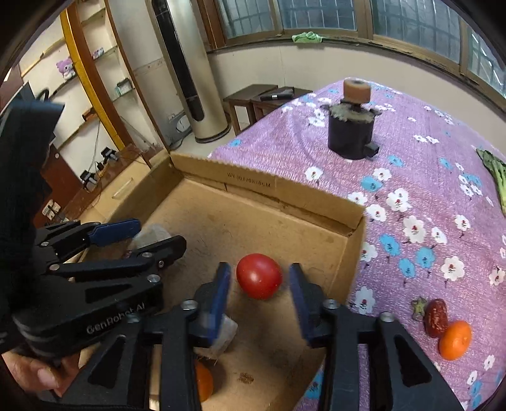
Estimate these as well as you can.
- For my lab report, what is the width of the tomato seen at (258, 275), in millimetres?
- approx. 32 millimetres
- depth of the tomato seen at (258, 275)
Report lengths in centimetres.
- approx. 12 centimetres
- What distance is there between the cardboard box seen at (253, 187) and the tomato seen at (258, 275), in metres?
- approx. 0.08 metres
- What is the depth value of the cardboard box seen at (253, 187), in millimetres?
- approx. 169 millimetres
